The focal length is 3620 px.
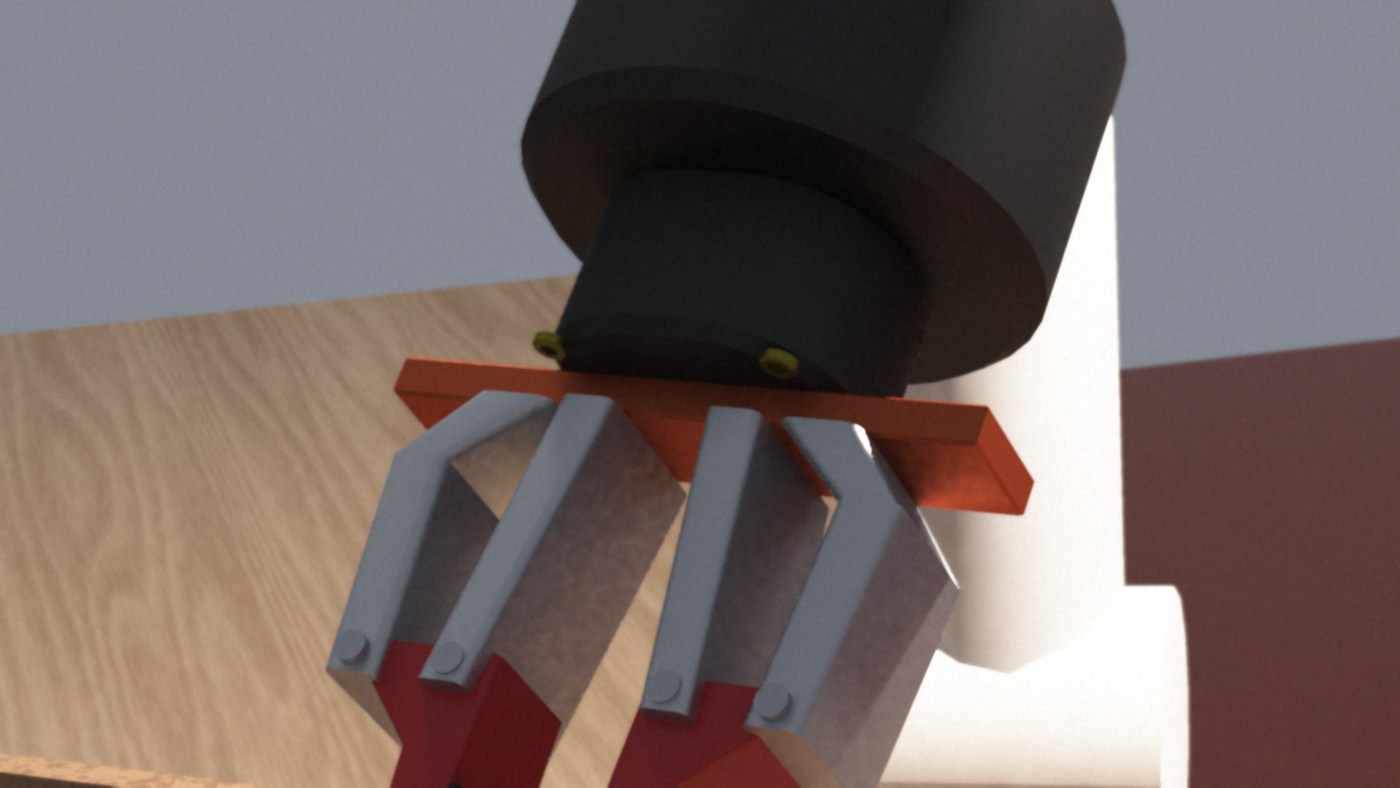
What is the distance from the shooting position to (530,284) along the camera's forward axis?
2.147m

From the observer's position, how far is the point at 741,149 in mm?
469

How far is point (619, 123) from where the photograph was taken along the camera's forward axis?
1.552 feet

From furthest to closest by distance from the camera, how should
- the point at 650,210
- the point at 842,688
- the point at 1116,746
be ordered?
the point at 1116,746, the point at 650,210, the point at 842,688

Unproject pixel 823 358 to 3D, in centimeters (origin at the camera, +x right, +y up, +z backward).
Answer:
(1.6, 0.5, -46.1)

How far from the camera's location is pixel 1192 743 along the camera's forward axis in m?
3.887

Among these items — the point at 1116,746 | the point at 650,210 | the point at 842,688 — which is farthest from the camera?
the point at 1116,746

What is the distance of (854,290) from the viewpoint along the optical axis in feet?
1.529

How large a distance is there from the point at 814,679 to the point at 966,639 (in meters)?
0.431

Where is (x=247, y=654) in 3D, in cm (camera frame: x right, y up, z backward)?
(-18.3, -10.5, -146.0)

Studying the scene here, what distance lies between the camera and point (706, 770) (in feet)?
1.432

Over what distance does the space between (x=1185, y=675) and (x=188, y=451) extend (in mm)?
964

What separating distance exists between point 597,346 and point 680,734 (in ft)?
0.191

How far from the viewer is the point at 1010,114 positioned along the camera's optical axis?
0.468 m

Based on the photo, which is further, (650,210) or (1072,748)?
(1072,748)

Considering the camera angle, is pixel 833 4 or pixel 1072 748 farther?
pixel 1072 748

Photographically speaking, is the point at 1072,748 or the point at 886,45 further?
the point at 1072,748

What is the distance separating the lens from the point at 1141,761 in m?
0.848

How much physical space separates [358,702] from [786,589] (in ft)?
0.191

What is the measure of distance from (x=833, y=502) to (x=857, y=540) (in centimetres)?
119.2

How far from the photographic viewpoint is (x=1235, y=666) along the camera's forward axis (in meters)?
4.134

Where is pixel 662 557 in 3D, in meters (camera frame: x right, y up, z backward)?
(-0.016, -0.071, -1.562)

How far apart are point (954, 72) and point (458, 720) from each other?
0.104m
